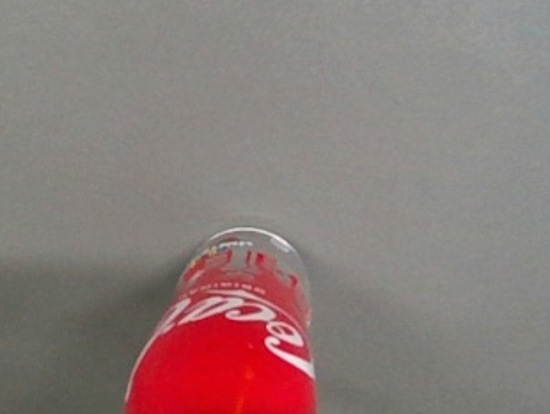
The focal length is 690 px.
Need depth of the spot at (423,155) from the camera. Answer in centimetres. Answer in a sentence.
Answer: The camera is separated from the spot at (423,155) by 28.3 centimeters.
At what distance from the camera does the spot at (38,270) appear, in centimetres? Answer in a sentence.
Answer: The camera is separated from the spot at (38,270) by 28.3 centimeters.
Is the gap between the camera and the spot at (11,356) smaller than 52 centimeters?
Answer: yes
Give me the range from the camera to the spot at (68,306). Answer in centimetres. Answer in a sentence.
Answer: The depth of the spot at (68,306) is 28.6 centimeters.
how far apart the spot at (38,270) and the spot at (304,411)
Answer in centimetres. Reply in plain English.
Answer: Straight-line distance, the spot at (38,270) to the spot at (304,411): 16.4 centimeters.
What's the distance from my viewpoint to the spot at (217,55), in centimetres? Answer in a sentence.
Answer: The spot at (217,55) lies at roughly 27.1 centimeters from the camera.
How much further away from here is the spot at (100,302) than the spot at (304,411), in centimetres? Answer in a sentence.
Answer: Measured from the camera, the spot at (100,302) sits behind the spot at (304,411) by 12.7 centimeters.
